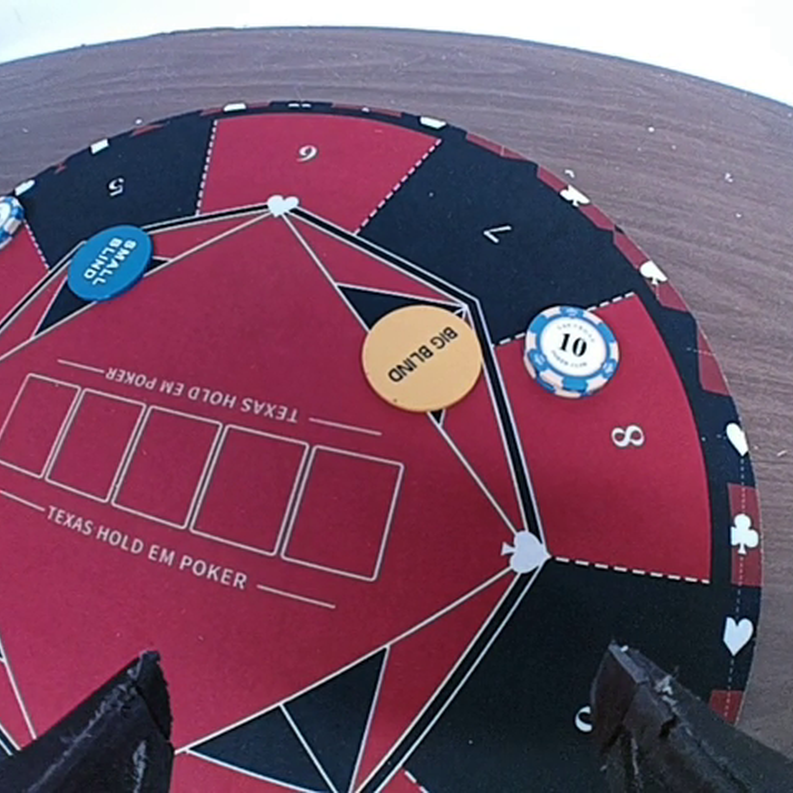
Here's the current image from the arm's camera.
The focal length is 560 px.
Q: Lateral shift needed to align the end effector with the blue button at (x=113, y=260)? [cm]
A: 13.7 cm to the left
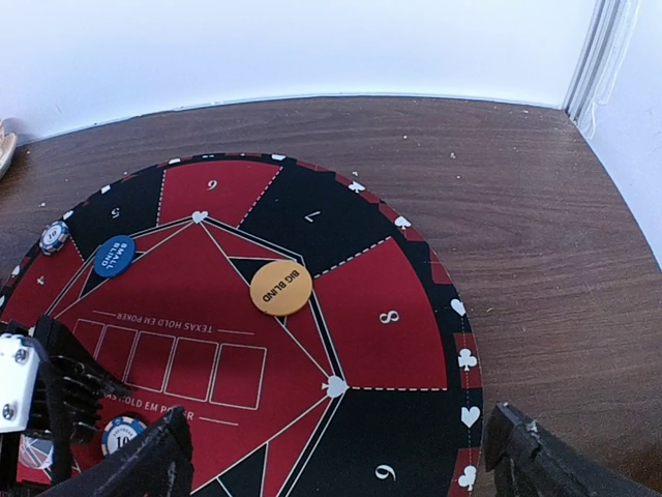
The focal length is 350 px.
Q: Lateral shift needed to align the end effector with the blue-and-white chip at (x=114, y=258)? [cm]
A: 21.3 cm to the left
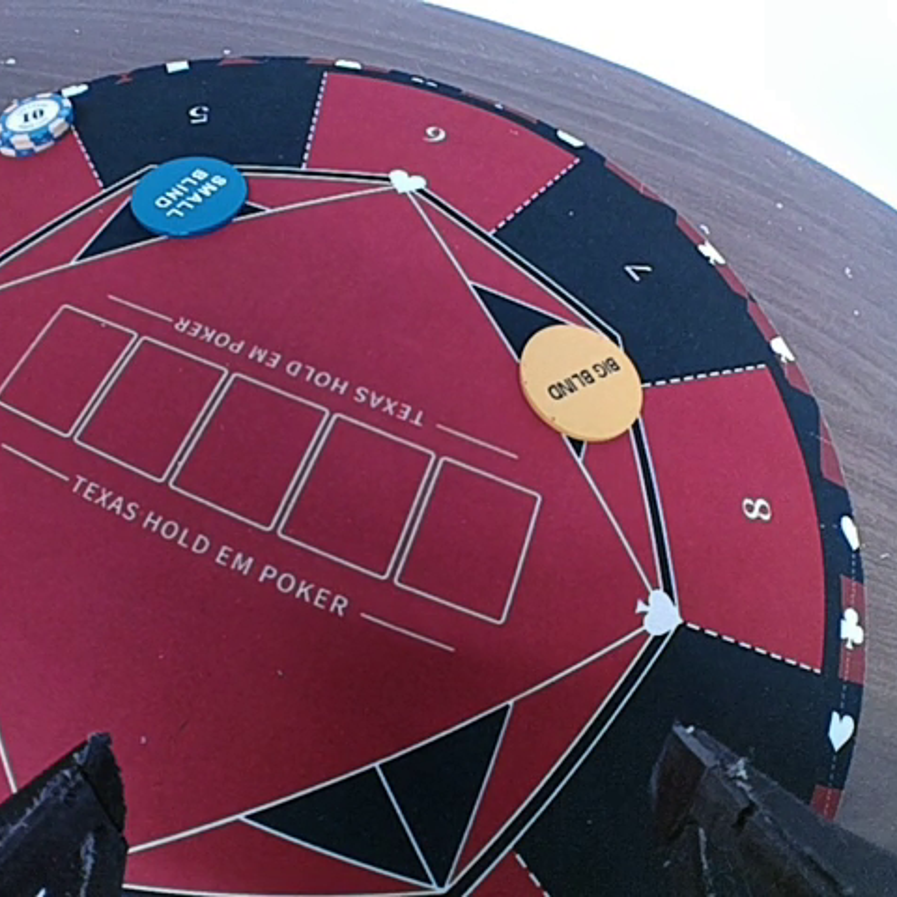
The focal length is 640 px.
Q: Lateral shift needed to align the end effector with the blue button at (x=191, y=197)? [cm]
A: 8.2 cm to the left
